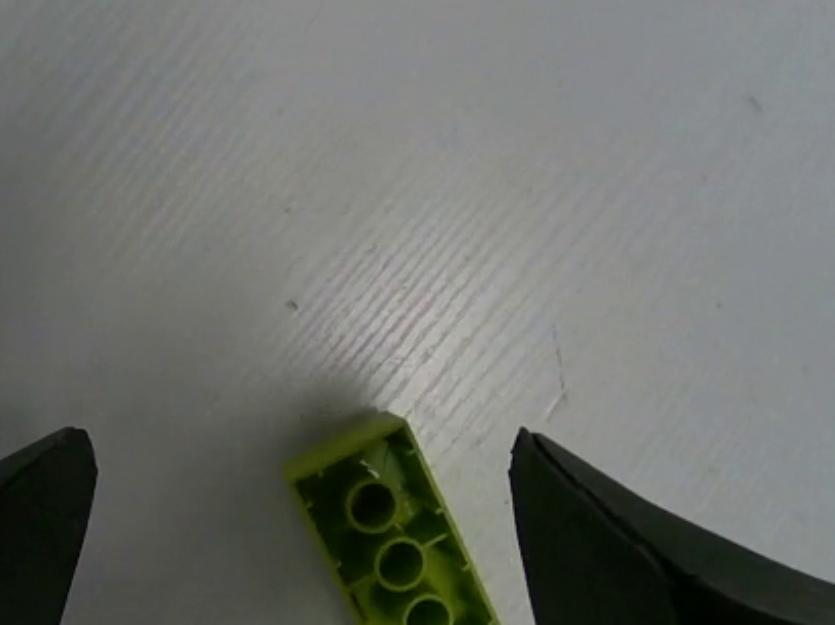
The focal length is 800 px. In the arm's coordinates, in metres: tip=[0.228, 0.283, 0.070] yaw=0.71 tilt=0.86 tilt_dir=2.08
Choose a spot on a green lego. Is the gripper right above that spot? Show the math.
Green lego: pixel (366, 491)
Spot straight below the gripper: (258, 416)
Offset right in the picture ~ 0.024 m
Offset up in the picture ~ -0.017 m
Picture right, in the arm's axes = (cos(yaw), sin(yaw)) = (cos(0.71), sin(0.71)) = (0.758, 0.652)
Picture up, in the arm's axes = (-sin(yaw), cos(yaw)) = (-0.652, 0.758)
Move = offset right * picture right + offset up * picture up = 0.024 * (0.758, 0.652) + (-0.017) * (-0.652, 0.758) = (0.029, 0.003) m
Goal = tip + move = (0.228, 0.283) + (0.029, 0.003) = (0.257, 0.286) m
Length of the move = sqrt(0.029**2 + 0.003**2) = 0.029 m
Lined up (within 0.02 m)? 0.029 >= 0.02, so no
